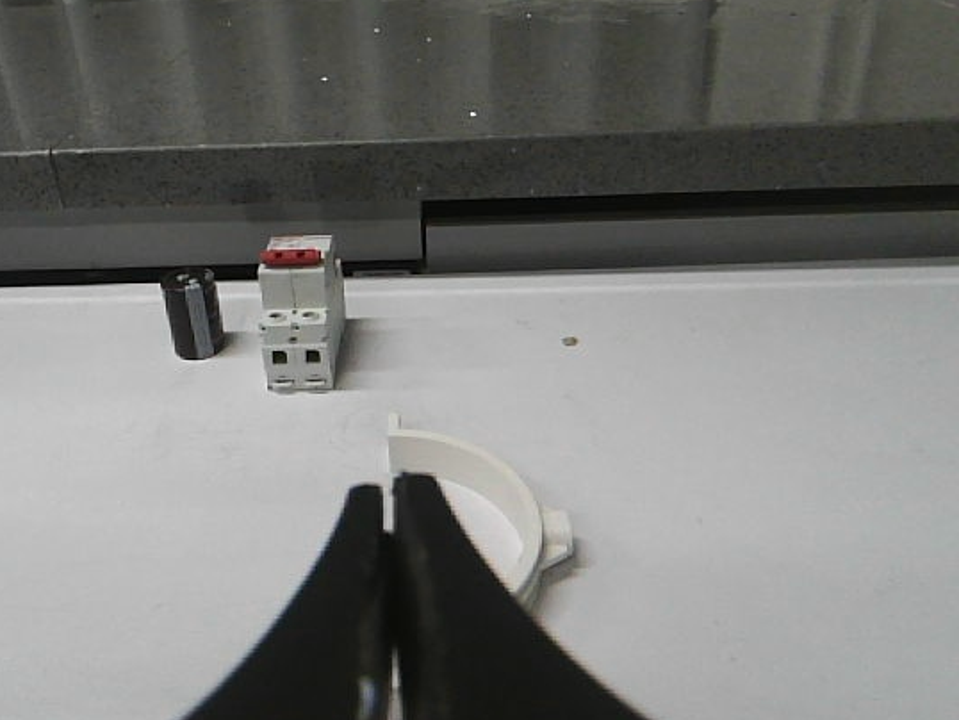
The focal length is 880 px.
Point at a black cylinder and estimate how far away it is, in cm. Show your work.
Position in the image: (188, 289)
Opposite edges: (185, 270), (204, 357)
Apparent size = sqrt((204 - 185)**2 + (357 - 270)**2) = 89 px
Physical size ~ 5.1 cm
Distance from the camera = focal length * physical size / apparent size = 880 * 5.1 / 89 = 50.4 cm
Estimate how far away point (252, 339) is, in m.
0.52
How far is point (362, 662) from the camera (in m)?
0.07
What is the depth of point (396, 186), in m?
0.54
